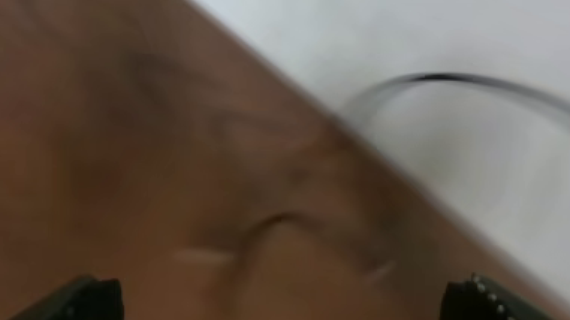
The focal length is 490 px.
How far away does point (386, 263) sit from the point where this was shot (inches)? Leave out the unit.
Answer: 22.6
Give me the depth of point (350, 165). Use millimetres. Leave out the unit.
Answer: 580
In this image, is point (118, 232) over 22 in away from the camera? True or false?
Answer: False.
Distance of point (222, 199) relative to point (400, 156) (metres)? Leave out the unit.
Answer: 0.267
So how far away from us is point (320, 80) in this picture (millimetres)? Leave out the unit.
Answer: 538
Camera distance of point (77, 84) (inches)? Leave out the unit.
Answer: 15.2
